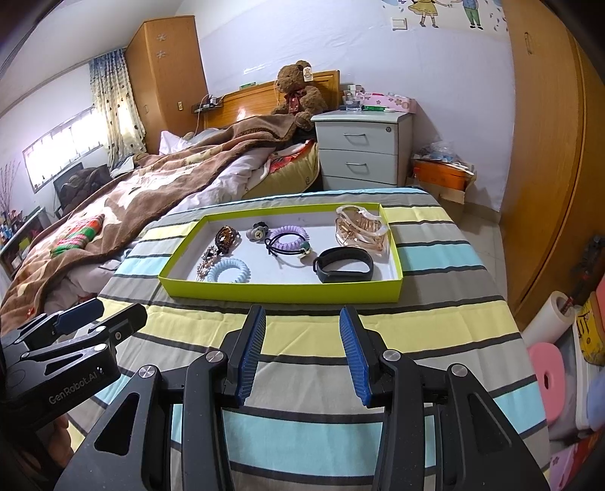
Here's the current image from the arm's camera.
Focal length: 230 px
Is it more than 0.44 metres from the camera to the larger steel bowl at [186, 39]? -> Not in frame.
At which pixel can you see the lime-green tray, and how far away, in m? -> [280, 293], 0.223 metres
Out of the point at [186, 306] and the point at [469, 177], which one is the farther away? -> The point at [469, 177].
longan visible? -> No.
